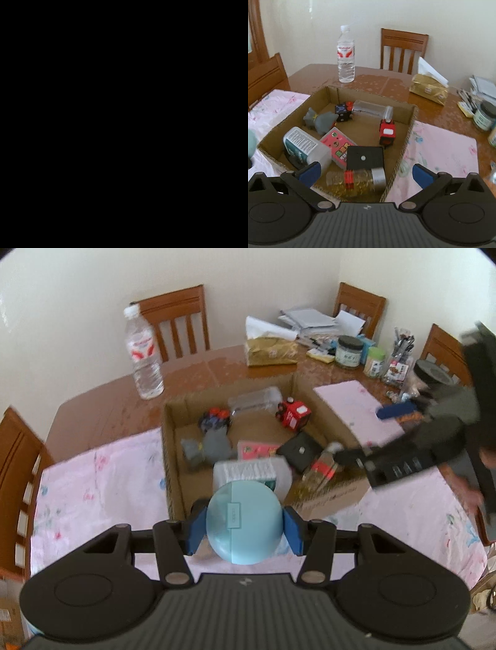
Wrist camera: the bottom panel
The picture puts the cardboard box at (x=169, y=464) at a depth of 28.6 centimetres.
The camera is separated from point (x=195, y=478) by 33.0 centimetres.
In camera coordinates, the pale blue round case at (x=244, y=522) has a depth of 12.9 centimetres.
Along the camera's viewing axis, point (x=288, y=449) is 32.7 centimetres out.
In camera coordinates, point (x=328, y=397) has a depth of 46.8 centimetres.
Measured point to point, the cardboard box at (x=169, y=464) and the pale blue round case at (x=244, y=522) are 18.7 centimetres apart.
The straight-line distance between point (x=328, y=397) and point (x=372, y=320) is 102.2 centimetres.
